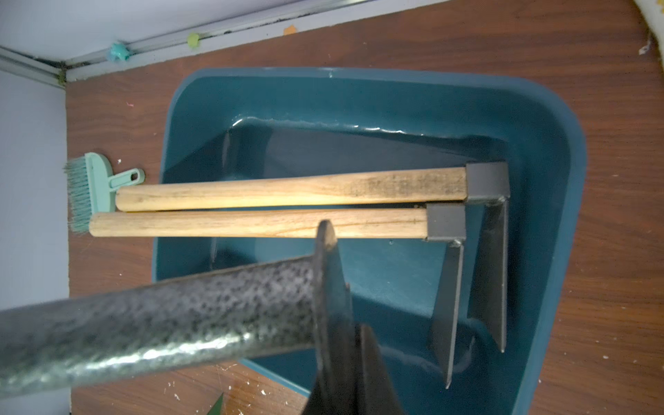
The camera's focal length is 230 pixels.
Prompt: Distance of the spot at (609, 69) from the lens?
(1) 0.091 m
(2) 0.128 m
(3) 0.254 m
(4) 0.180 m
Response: (4)

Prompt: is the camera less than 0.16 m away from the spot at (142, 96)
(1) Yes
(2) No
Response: (2)

